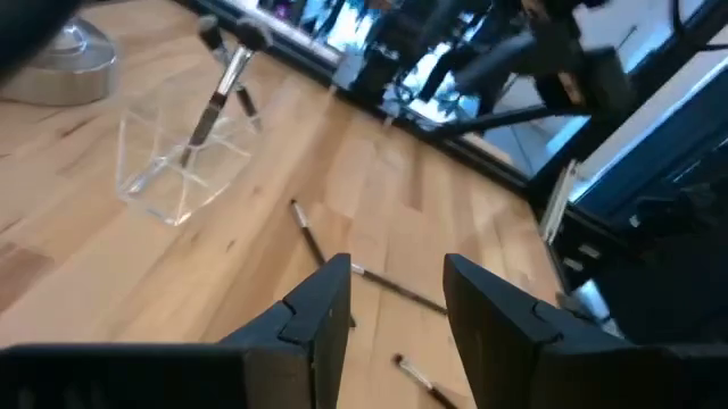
Q: Is point [327, 198] or point [307, 48] the nearer one?
(1) point [307, 48] (2) point [327, 198]
A: (2)
Q: Camera-to-point [427, 333] range?
(1) 13.3 inches (2) 7.1 inches
A: (1)
Q: depth of point [503, 172]
(1) 6.0 inches (2) 27.5 inches (3) 12.8 inches (4) 2.8 inches
A: (2)
Q: How far is point [622, 248] from me, looking through this camera?
(1) 28.4 inches (2) 14.0 inches
A: (1)
Q: Please report how much more distance separates the camera from point [472, 148] than from point [18, 220].
(1) 18.5 inches (2) 36.7 inches
A: (1)
Q: How distant is point [503, 172] from point [18, 220]?
(1) 26.6 inches (2) 56.2 inches
A: (1)
